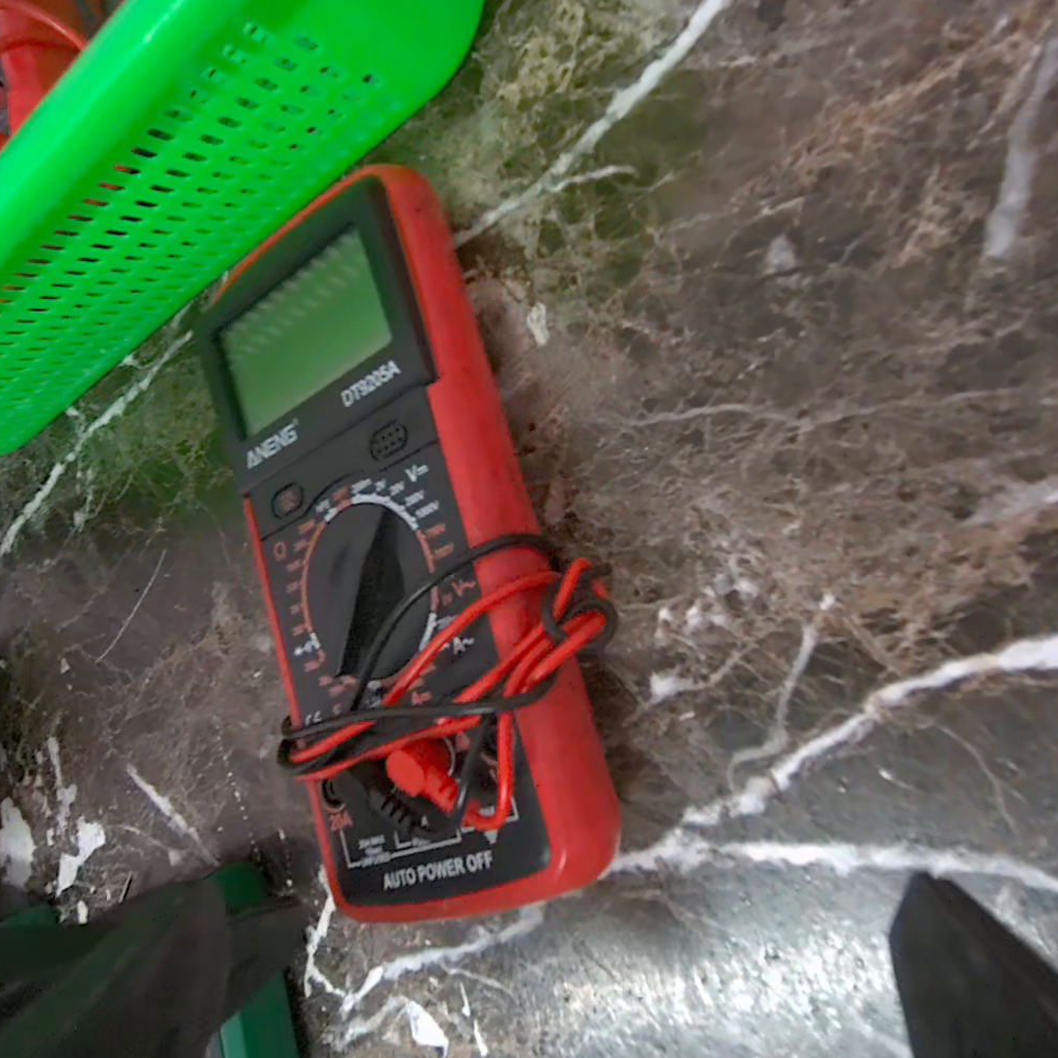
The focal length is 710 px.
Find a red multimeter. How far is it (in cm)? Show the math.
Position in the image: (415, 563)
Opposite edges: (347, 176), (491, 913)
Apparent size = sqrt((491 - 347)**2 + (913 - 176)**2) = 751 px
Real size ~ 18.4 cm
Distance = focal length * real size / apparent size = 710 * 18.4 / 751 = 17.4 cm
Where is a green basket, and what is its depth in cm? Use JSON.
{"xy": [165, 209], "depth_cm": 20.6}
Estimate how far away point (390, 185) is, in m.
0.196
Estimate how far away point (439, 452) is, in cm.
18.3
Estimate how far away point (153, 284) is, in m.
0.241
